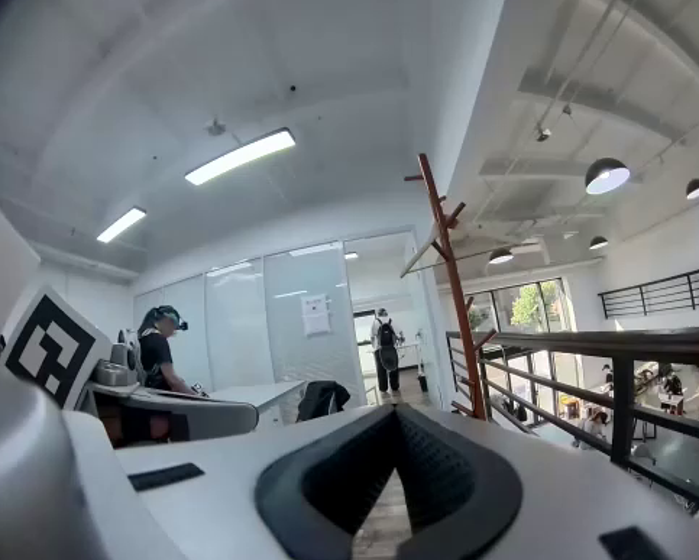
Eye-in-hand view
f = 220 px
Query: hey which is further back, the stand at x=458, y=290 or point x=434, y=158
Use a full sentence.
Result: Checking the stand at x=458, y=290 against point x=434, y=158, the farther from the camera turns out to be point x=434, y=158.
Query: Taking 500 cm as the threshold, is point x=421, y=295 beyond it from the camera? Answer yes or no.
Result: No
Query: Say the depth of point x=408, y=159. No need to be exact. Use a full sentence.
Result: In this image, the depth of point x=408, y=159 is roughly 284 cm.
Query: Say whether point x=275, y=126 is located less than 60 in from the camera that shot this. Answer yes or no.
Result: No
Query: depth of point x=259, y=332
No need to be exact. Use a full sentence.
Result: Relative to the camera, point x=259, y=332 sits at a depth of 287 cm.
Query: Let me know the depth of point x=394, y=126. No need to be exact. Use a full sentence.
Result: From where the picture was taken, point x=394, y=126 is about 238 cm away.
